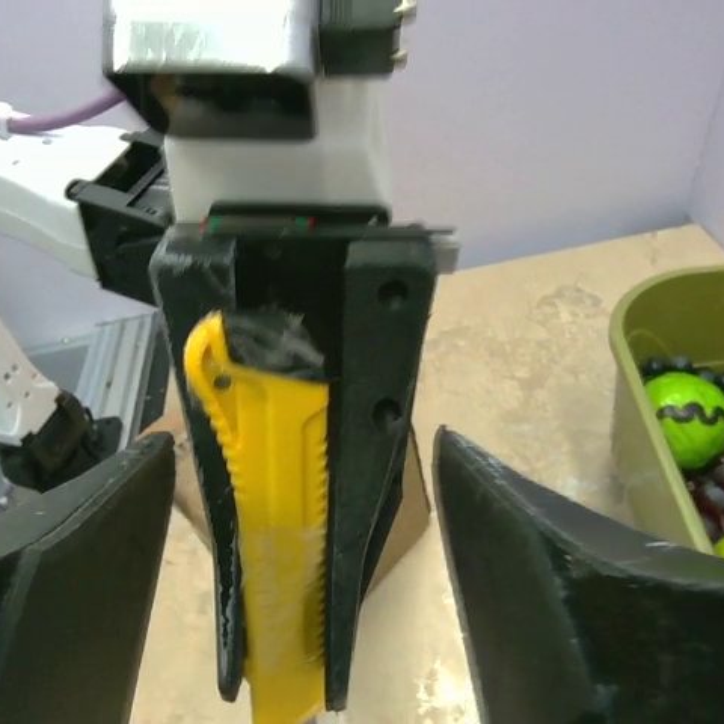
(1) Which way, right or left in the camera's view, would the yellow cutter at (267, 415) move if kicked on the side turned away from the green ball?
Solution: Right.
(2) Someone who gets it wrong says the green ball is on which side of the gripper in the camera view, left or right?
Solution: Left.
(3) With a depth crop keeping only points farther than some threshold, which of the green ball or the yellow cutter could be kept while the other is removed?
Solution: The green ball.
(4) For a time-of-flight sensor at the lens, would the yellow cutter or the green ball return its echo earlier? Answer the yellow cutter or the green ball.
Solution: The yellow cutter.
